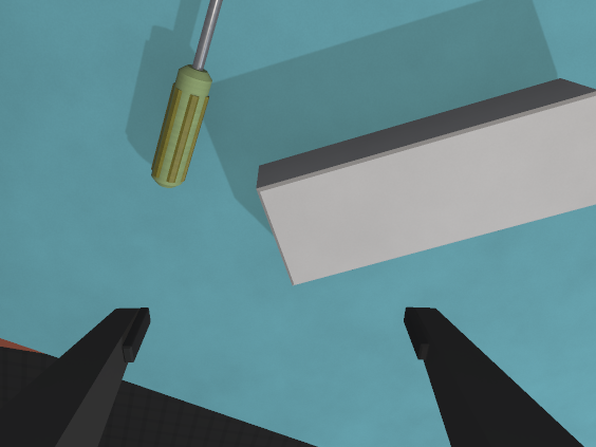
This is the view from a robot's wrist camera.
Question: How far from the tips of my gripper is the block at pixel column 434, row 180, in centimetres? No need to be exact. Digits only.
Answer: 10

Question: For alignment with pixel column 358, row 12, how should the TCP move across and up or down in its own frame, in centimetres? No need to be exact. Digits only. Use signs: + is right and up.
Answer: (4, 8)

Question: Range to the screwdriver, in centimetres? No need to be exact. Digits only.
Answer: 19

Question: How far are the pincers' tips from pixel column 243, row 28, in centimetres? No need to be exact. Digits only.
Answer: 13

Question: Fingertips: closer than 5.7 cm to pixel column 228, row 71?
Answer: No

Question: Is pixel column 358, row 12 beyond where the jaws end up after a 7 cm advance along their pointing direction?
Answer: Yes

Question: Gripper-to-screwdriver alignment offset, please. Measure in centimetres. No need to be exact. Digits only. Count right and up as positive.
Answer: (-4, 4)

